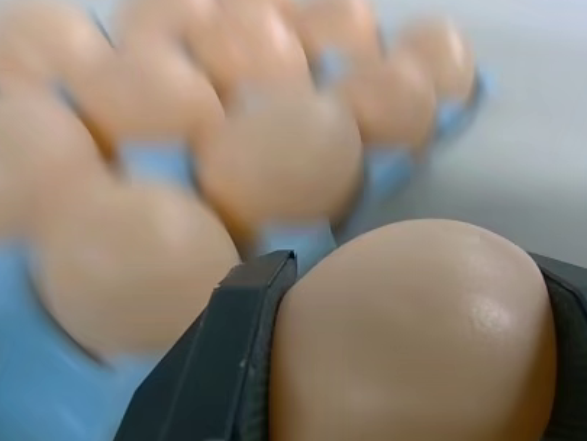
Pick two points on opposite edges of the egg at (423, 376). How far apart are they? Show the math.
Physical size ≈ 3.9 cm
Edges: (271, 376), (554, 376)
Size in the image = 554 - 271 = 283 px
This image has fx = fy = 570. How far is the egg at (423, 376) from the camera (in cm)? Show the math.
Distance = focal length × physical size / size in the image = 570 × 3.9 / 283 = 7.9 cm
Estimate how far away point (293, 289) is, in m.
0.086
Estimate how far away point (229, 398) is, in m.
0.062
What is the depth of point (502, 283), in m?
0.080
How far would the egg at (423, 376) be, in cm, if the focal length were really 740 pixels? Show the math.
Distance = focal length × physical size / size in the image = 740 × 3.9 / 283 = 10.2 cm
